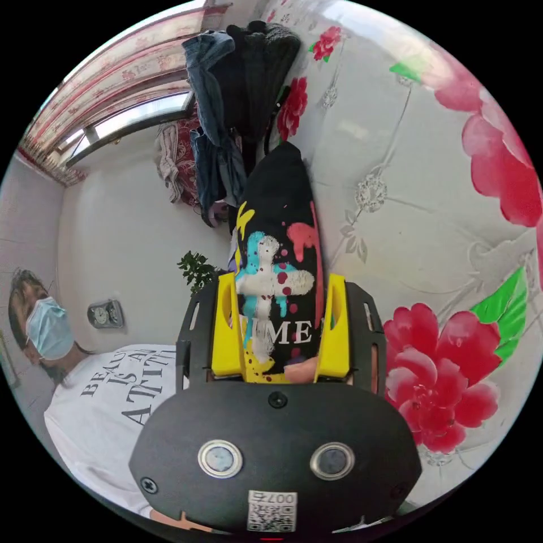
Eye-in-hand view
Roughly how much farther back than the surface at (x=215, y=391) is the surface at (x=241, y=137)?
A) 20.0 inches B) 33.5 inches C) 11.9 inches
C
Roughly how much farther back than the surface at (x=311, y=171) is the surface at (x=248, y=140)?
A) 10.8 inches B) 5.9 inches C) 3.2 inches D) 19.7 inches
B
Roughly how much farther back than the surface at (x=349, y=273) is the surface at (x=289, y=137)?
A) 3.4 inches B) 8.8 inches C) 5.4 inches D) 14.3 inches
A
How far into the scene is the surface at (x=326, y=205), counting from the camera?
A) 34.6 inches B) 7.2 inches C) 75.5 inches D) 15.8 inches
B
